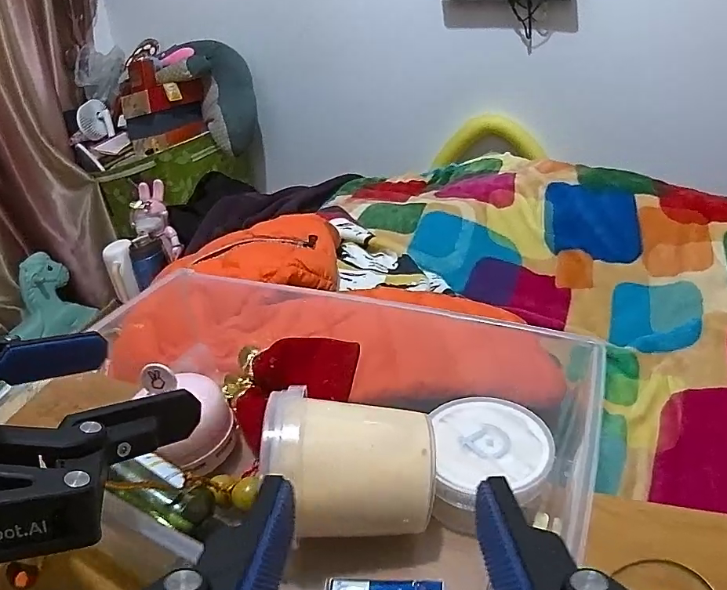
Estimate the true distance between pixel (113,306) and pixel (75,198). Reply in plain English.
=> Around 0.81 m.
Need the farther of pixel (425,451) and pixel (113,306) from the camera. Reply in plain English.
=> The more distant is pixel (113,306).
Which lies at a shorter distance from the camera: pixel (694,121) or pixel (243,121)? Reply in plain English.
=> That would be pixel (694,121).
Are the camera and pixel (137,43) separated by more than 0.74 m?
=> yep
What's the range from the camera to pixel (75,198)? Reply in plain English.
=> I'd say 1.63 m.
